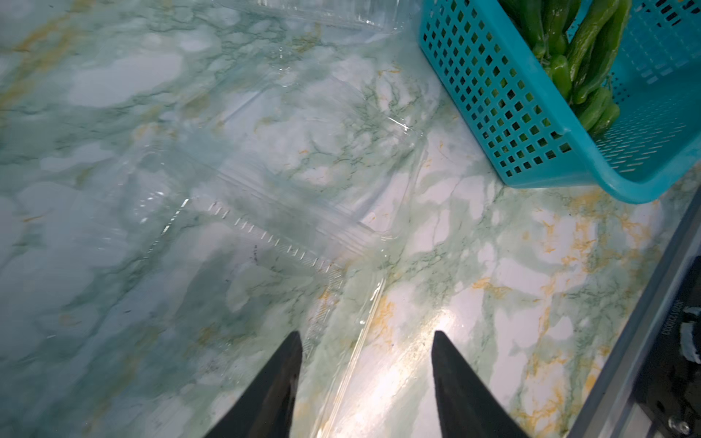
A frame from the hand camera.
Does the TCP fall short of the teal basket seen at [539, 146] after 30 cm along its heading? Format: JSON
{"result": false}
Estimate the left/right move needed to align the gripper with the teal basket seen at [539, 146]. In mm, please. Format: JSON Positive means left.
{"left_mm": -137}
